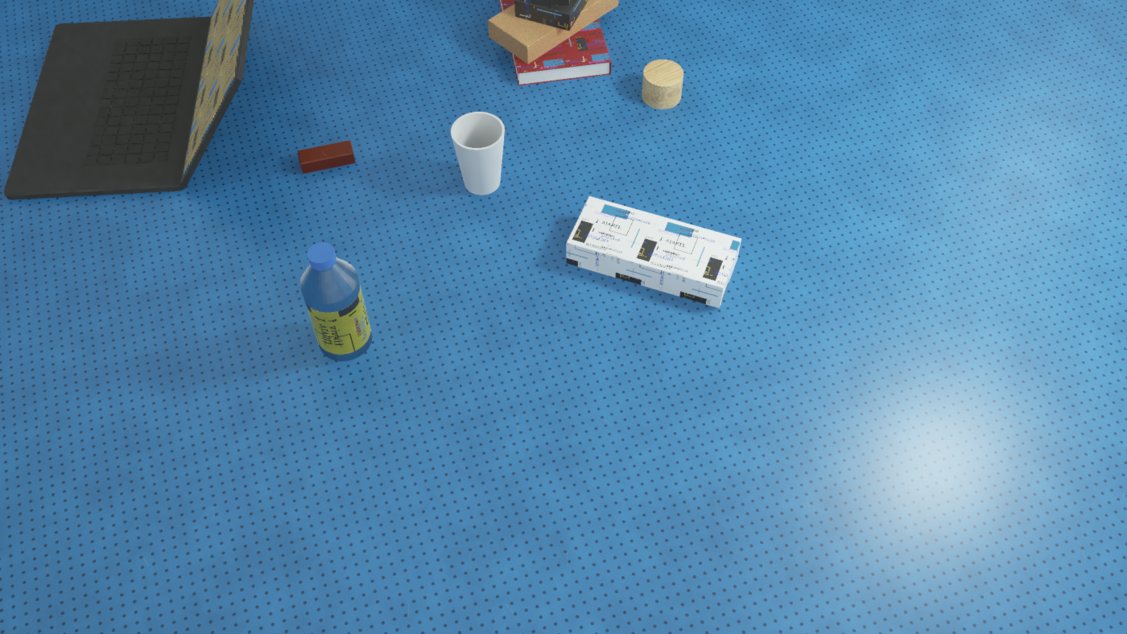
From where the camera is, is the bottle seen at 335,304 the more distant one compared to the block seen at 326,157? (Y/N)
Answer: N.
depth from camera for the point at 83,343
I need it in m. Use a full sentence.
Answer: The distance between the lens and the point at 83,343 is 1.33 m.
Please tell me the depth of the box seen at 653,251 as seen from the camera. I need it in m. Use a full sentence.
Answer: The z-distance from the camera to the box seen at 653,251 is 1.36 m.
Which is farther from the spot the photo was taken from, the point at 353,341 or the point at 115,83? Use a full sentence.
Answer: Of the point at 353,341 and the point at 115,83, the one sitting further away is the point at 115,83.
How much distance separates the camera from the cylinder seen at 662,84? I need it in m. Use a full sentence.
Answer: The cylinder seen at 662,84 has a depth from the camera of 1.54 m.
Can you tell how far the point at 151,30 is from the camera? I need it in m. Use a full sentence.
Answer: From the viewpoint of this photo, the point at 151,30 is 1.65 m away.
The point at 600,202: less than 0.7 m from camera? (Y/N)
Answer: N.
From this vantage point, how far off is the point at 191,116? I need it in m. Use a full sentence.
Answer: Seen from the camera, the point at 191,116 lies at a depth of 1.55 m.
